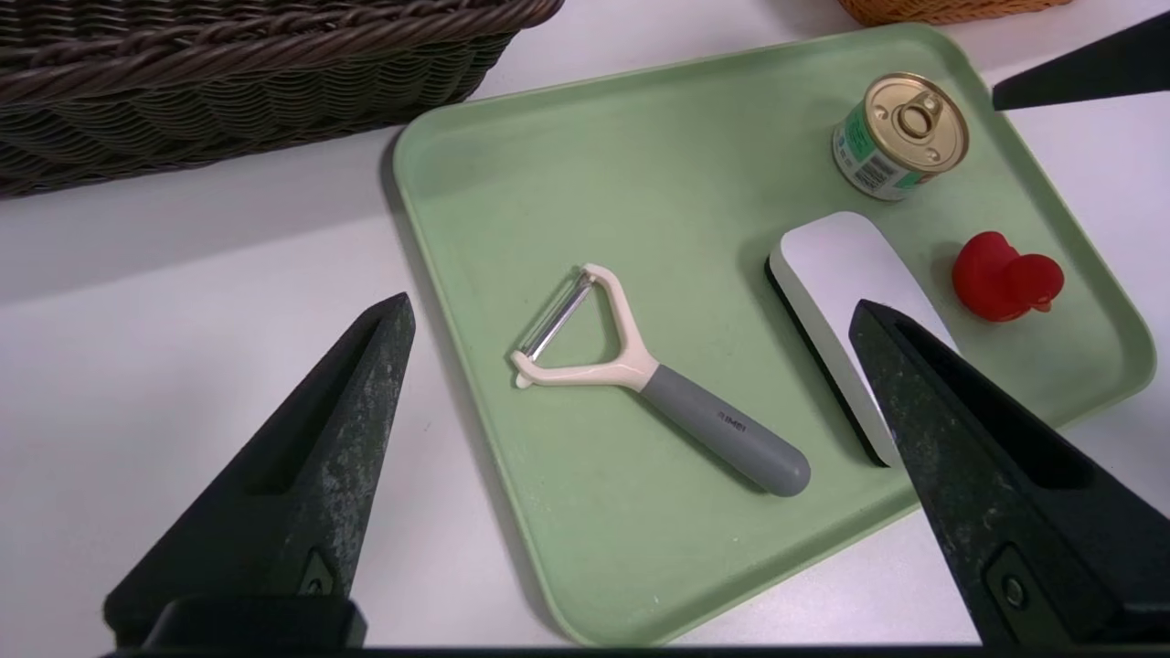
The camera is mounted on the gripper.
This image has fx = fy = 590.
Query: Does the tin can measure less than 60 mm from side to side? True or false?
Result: False
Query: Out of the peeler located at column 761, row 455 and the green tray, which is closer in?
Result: Between the peeler located at column 761, row 455 and the green tray, the one more in the foreground is the peeler.
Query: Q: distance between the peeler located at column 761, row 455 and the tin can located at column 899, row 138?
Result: The estimated distance from the tin can located at column 899, row 138 to the peeler located at column 761, row 455 is 197 mm.
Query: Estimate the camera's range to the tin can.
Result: In this image, the depth of the tin can is roughly 321 mm.
